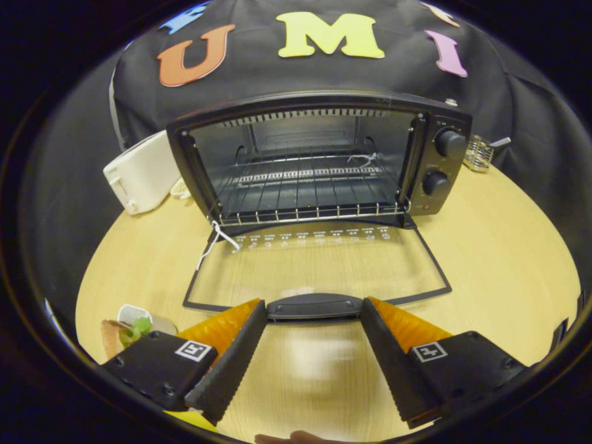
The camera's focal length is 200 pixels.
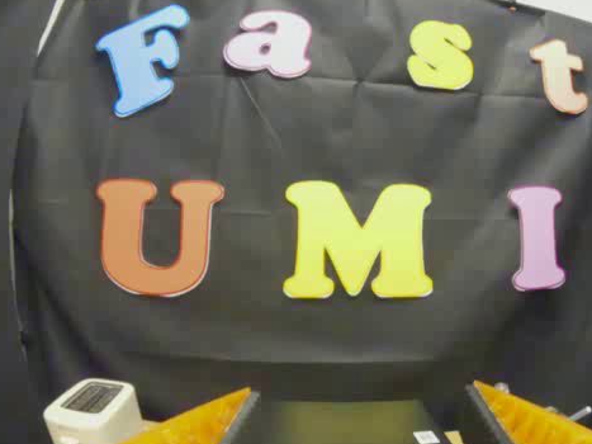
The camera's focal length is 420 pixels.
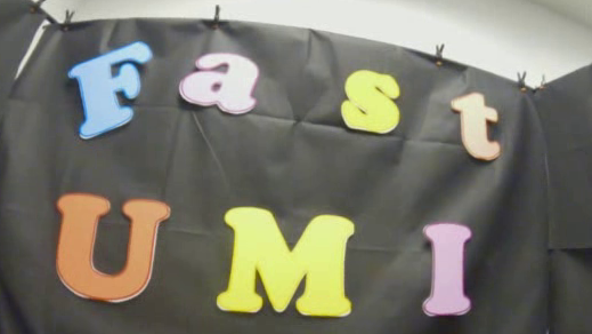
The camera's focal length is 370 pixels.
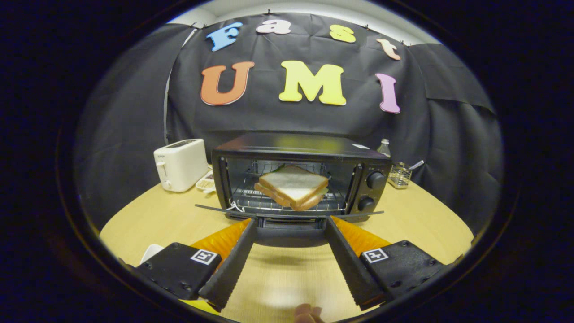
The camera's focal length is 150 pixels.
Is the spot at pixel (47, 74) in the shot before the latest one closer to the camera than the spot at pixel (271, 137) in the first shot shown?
no
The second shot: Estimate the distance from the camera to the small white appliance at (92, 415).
566 millimetres
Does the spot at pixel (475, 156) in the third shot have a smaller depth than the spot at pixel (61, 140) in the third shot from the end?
no
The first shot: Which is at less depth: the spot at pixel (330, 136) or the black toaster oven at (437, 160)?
the black toaster oven at (437, 160)
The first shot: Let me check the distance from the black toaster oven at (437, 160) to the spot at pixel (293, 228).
214 millimetres
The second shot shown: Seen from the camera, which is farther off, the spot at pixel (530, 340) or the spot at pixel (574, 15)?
the spot at pixel (574, 15)
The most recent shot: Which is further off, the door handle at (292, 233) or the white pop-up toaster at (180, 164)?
the white pop-up toaster
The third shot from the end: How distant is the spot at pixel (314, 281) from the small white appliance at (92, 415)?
584 millimetres
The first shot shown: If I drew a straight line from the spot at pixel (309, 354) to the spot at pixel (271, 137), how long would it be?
437 millimetres
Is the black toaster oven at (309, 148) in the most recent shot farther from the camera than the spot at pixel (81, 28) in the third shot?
no
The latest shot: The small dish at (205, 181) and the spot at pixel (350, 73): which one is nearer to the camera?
the small dish at (205, 181)
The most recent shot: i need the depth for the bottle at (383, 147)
445 millimetres
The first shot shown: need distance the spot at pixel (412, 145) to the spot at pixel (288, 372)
288 millimetres
